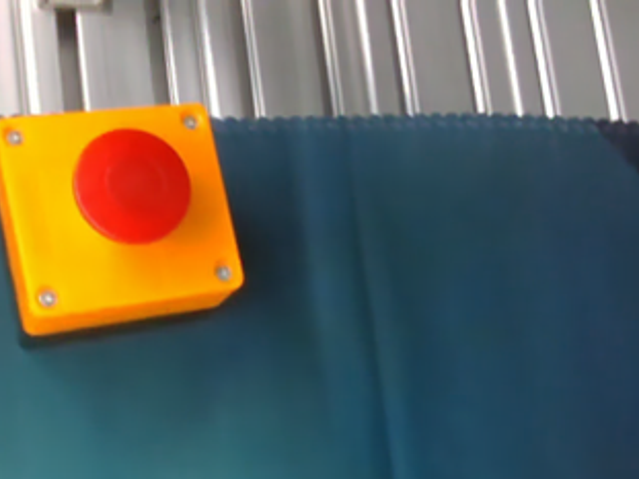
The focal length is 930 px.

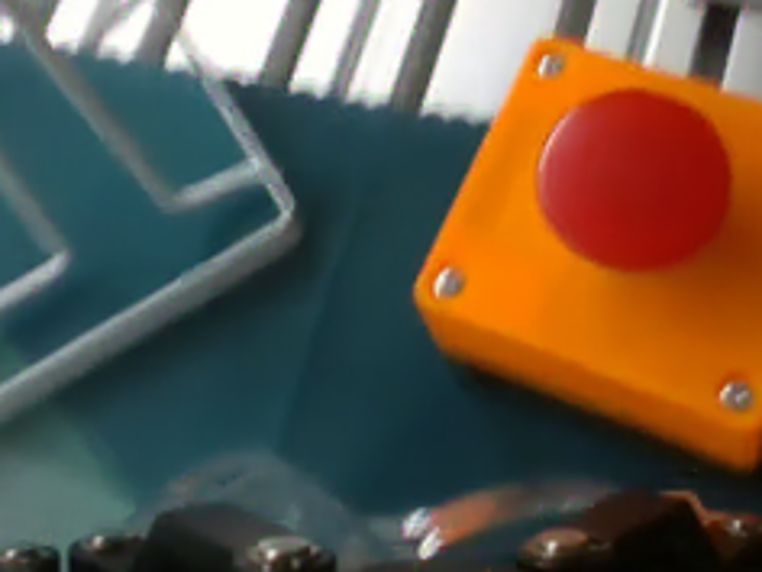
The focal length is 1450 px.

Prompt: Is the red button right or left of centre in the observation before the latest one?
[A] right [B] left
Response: [B]

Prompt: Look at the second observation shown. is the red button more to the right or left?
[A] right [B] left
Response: [A]

